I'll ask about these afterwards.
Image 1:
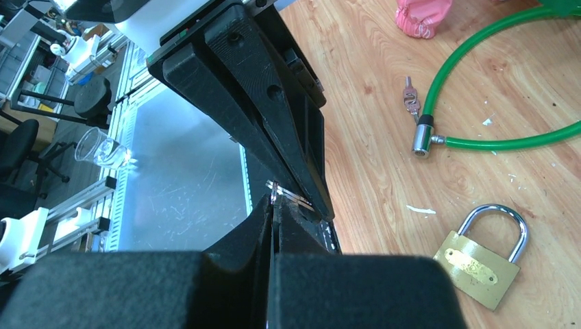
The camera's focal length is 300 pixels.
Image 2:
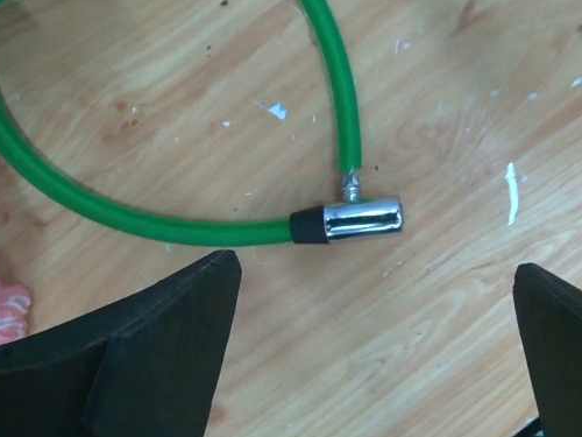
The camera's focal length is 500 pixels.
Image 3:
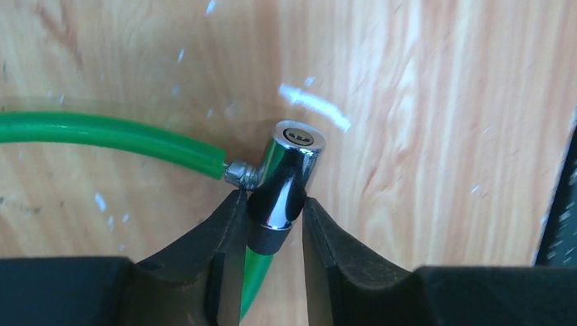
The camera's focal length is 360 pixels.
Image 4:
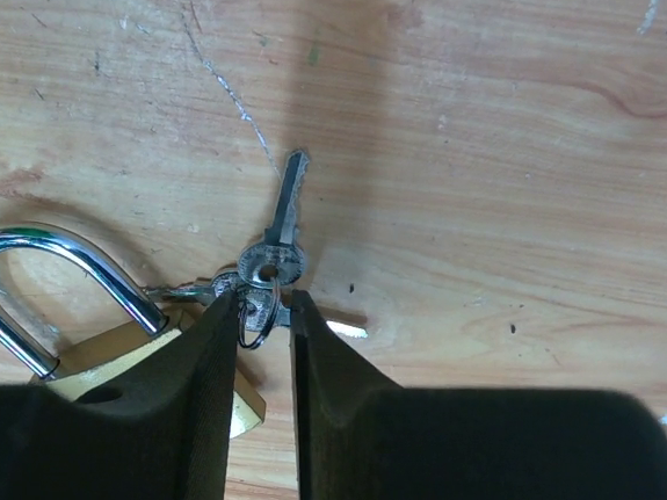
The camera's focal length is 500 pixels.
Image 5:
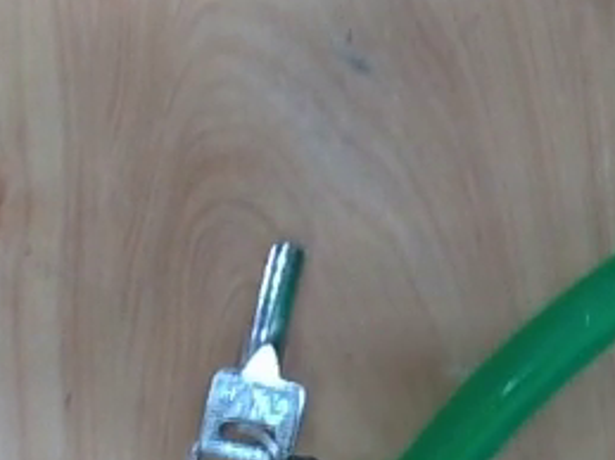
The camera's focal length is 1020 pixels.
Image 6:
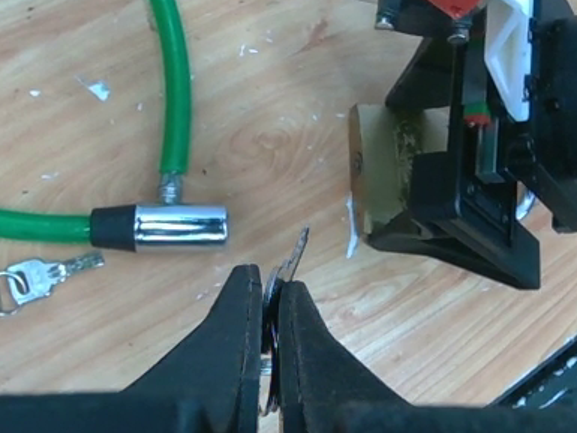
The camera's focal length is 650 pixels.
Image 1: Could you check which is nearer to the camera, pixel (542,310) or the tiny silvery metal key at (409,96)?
pixel (542,310)

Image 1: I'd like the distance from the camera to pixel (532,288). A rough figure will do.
28 centimeters

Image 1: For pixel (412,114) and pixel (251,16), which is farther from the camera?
pixel (412,114)

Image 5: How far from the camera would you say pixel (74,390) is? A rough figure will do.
19 centimeters

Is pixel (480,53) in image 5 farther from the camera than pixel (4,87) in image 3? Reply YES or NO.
YES

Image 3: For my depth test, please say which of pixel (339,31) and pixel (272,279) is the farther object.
pixel (272,279)

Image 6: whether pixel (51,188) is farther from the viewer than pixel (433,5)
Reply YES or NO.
YES

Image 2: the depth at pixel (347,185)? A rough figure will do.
26 centimeters

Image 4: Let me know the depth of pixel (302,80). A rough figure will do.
12 centimeters

